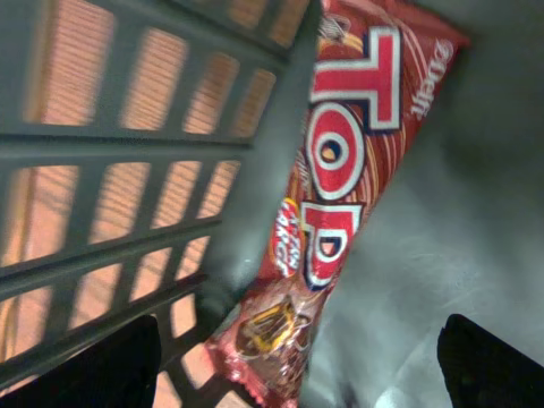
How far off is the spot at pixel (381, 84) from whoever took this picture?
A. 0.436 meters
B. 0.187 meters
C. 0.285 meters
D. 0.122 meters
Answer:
D
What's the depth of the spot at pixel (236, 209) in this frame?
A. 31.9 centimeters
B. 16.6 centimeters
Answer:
B
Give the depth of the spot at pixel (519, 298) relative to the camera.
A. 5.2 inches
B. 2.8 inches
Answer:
A
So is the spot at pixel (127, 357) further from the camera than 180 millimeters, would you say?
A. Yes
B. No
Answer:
B
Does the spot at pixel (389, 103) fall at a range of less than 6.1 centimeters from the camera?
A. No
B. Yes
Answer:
A
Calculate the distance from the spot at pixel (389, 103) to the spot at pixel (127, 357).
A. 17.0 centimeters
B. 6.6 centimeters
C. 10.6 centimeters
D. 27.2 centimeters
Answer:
C
